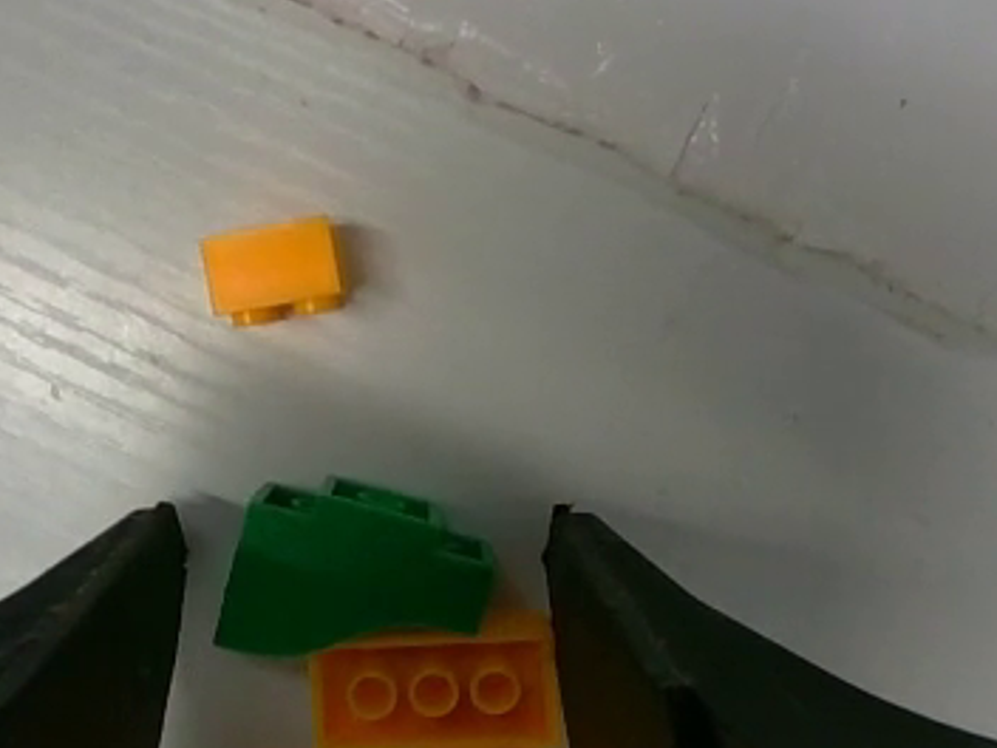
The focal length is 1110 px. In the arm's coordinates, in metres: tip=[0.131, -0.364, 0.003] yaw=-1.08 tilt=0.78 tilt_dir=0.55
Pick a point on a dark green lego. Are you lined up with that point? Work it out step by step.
Dark green lego: pixel (355, 559)
Going straight down, the gripper lands at: (362, 544)
Gap right in the image ~ 0.000 m
Gap up in the image ~ 0.000 m
Image right, in the arm's axes = (cos(yaw), sin(yaw)) = (cos(-1.08), sin(-1.08)) = (0.471, -0.882)
Image up, in the arm's axes = (-sin(yaw), cos(yaw)) = (0.882, 0.471)
Move = gap right * image right + gap up * image up = 0.000 * (0.471, -0.882) + 0.000 * (0.882, 0.471) = (0.000, 0.000) m
New position = tip + move = (0.131, -0.364) + (0.000, 0.000) = (0.131, -0.364) m
Length of the move = sqrt(0.000**2 + 0.000**2) = 0.000 m
Lined up (within 0.02 m)? 0.000 < 0.02, so yes
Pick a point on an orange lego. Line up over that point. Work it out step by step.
Orange lego: pixel (267, 270)
Going straight down, the gripper lands at: (362, 544)
Gap right in the image ~ -0.010 m
Gap up in the image ~ 0.036 m
Image right, in the arm's axes = (cos(yaw), sin(yaw)) = (cos(-1.08), sin(-1.08)) = (0.471, -0.882)
Image up, in the arm's axes = (-sin(yaw), cos(yaw)) = (0.882, 0.471)
Move = gap right * image right + gap up * image up = -0.010 * (0.471, -0.882) + 0.036 * (0.882, 0.471) = (0.027, 0.026) m
New position = tip + move = (0.131, -0.364) + (0.027, 0.026) = (0.158, -0.338) m
Length of the move = sqrt(0.027**2 + 0.026**2) = 0.037 m
Lined up to begin with (within 0.02 m)? 0.037 >= 0.02, so no
